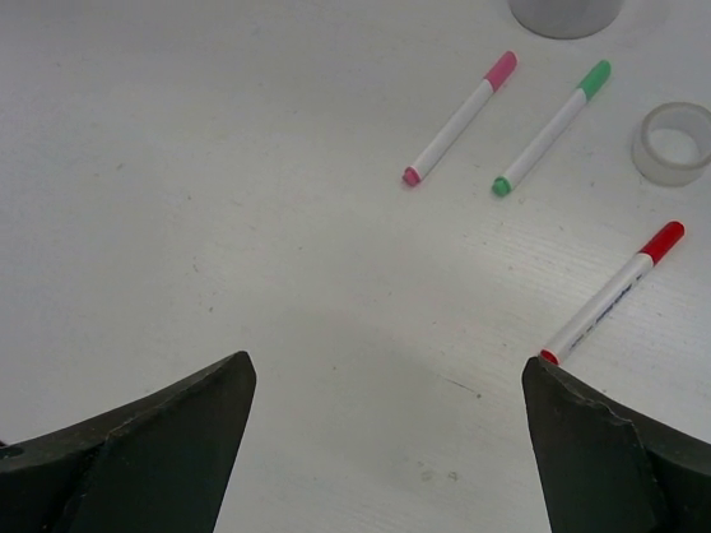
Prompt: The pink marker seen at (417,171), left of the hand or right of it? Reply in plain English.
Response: I'm going with right.

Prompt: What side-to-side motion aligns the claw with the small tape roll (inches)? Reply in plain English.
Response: It comes to 7.3 in right.

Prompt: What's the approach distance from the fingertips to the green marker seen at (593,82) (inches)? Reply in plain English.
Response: 10.1 in from the fingertips.

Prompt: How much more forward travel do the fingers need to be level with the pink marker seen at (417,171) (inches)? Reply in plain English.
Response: Close to 8.0 in.

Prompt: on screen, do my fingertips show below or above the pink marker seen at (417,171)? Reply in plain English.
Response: The fingertips appear below the pink marker seen at (417,171) in the shot.

